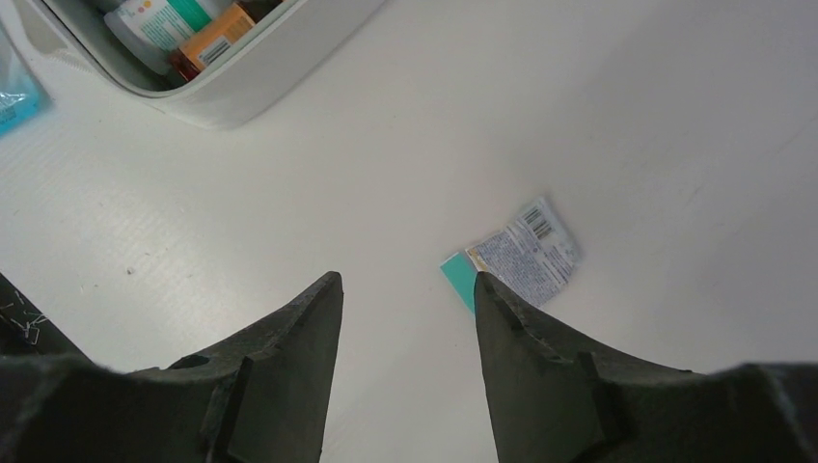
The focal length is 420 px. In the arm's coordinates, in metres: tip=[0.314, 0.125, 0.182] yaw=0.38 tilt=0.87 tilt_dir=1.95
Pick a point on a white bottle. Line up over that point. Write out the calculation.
White bottle: at (151, 24)
Where the gripper would land: (406, 248)
Error right in the picture ≈ -0.166 m
Error up in the picture ≈ 0.148 m
Picture right, in the arm's axes = (cos(yaw), sin(yaw)) = (cos(0.38), sin(0.38)) = (0.929, 0.371)
Picture up, in the arm's axes = (-sin(yaw), cos(yaw)) = (-0.371, 0.929)
Move = error right × picture right + error up × picture up = -0.166 × (0.929, 0.371) + 0.148 × (-0.371, 0.929) = (-0.209, 0.076) m
Target = tip + move = (0.314, 0.125) + (-0.209, 0.076) = (0.105, 0.201) m
Distance to move = √((-0.209)² + 0.076²) = 0.222 m
Lined up before the move (within 0.02 m)? 0.222 ≥ 0.02, so no
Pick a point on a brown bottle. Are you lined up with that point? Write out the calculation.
Brown bottle: at (214, 39)
Where the gripper would land: (406, 248)
Error right in the picture ≈ -0.125 m
Error up in the picture ≈ 0.139 m
Picture right, in the arm's axes = (cos(yaw), sin(yaw)) = (cos(0.38), sin(0.38)) = (0.929, 0.371)
Picture up, in the arm's axes = (-sin(yaw), cos(yaw)) = (-0.371, 0.929)
Move = error right × picture right + error up × picture up = -0.125 × (0.929, 0.371) + 0.139 × (-0.371, 0.929) = (-0.168, 0.083) m
Target = tip + move = (0.314, 0.125) + (-0.168, 0.083) = (0.146, 0.208) m
Distance to move = √((-0.168)² + 0.083²) = 0.187 m
Lined up (within 0.02 m)? 0.187 ≥ 0.02, so no
